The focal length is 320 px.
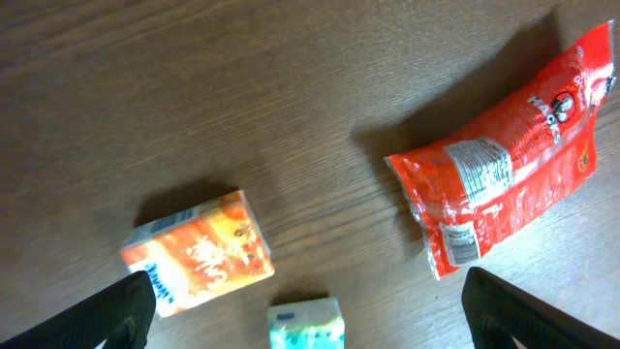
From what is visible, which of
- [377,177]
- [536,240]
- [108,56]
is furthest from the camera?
[536,240]

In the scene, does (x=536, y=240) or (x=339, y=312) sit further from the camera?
(x=536, y=240)

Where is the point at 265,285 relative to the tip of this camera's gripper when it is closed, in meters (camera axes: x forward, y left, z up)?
(0.133, 0.031, -0.047)

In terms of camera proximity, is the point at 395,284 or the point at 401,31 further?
the point at 395,284

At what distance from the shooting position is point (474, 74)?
21.2cm

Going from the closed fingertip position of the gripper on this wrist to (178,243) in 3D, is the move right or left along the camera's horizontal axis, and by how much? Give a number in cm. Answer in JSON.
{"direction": "left", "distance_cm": 7.4}

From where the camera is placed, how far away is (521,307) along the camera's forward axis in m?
0.070

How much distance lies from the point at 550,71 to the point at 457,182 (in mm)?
96

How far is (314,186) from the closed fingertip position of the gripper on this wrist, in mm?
120

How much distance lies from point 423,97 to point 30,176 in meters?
0.241

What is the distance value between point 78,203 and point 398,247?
21.7 cm

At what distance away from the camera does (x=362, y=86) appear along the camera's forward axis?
7.81 inches

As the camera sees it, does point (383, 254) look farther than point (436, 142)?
Yes

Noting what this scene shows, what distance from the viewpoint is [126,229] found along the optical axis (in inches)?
7.64

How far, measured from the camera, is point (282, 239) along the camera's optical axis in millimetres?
220

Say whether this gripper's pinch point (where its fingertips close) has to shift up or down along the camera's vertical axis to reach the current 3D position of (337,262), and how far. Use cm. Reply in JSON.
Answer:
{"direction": "down", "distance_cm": 3.1}

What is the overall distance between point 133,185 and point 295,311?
13.8cm

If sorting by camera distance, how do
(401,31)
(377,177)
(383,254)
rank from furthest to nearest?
(383,254)
(377,177)
(401,31)

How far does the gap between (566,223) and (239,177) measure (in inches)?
11.15

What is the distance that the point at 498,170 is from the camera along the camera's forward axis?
184 mm

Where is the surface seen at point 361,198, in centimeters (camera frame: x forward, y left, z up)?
(22.3, -3.6, -1.6)

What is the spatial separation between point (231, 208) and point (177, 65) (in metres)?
0.085

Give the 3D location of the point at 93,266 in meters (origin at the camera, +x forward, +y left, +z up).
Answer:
(0.197, 0.137, -0.057)

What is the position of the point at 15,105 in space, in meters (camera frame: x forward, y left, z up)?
(0.163, 0.154, 0.036)

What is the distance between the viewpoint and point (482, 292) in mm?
85

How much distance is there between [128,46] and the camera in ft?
0.542

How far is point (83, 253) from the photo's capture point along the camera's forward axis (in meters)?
0.193
